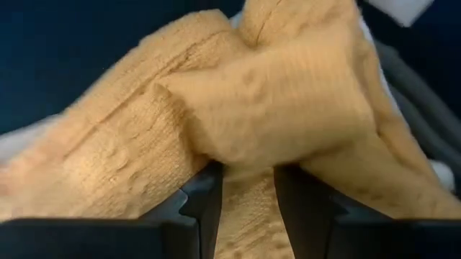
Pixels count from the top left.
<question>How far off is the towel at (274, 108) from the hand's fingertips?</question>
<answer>The gap from the gripper tips to the towel at (274, 108) is around 4 cm.</answer>
